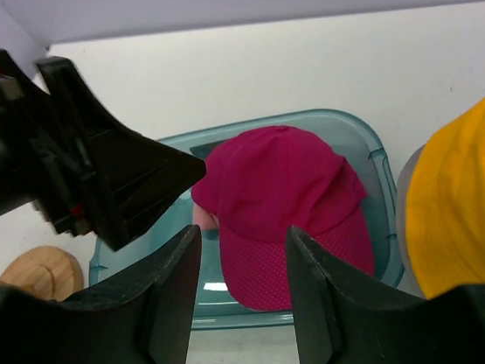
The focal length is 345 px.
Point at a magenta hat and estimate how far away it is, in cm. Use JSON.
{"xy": [279, 194], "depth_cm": 36.0}
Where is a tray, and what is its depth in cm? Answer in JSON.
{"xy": [353, 133], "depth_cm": 40.5}
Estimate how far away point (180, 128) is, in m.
0.593
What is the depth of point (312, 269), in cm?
9.2
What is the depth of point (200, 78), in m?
0.632
